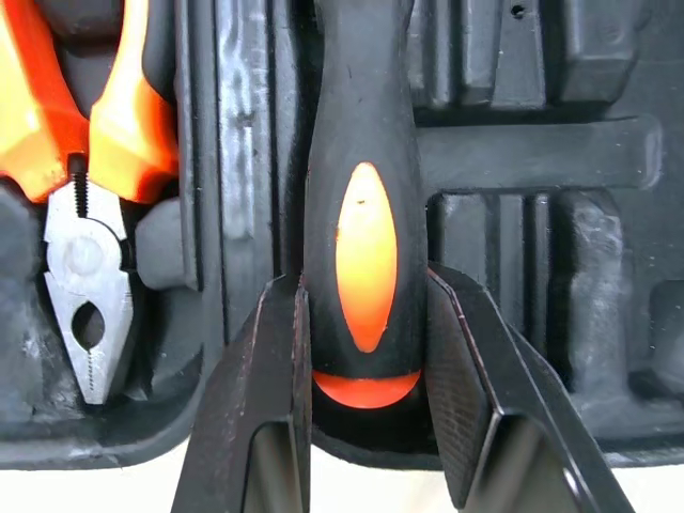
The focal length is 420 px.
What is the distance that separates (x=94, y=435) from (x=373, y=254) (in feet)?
0.302

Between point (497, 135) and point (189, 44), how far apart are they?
81 mm

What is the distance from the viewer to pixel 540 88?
10.7 centimetres

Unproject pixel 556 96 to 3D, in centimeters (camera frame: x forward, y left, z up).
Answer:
(10.6, -5.4, 4.1)

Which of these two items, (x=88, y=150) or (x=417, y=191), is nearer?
(x=417, y=191)

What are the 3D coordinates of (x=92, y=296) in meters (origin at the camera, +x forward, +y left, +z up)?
(0.114, 0.068, -0.011)

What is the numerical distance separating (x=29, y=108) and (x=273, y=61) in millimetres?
67

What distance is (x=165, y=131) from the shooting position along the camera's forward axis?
11.3 centimetres

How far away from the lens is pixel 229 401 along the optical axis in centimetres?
6.0

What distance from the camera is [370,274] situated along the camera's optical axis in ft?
0.261

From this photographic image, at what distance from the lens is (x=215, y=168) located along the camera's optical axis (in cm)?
9.8

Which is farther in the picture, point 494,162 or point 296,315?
point 494,162

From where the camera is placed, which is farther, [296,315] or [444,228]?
[444,228]

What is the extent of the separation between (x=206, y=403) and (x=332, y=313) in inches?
1.14

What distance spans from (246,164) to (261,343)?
0.047 m

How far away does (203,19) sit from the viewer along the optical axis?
9.6 centimetres

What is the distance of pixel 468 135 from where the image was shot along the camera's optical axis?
11.5 cm

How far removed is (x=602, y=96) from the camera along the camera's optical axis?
105 millimetres

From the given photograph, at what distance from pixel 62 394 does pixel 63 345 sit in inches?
0.54

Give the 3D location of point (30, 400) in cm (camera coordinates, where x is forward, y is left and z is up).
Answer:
(11.5, 8.7, -4.0)

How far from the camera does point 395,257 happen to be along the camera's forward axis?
8.0 centimetres
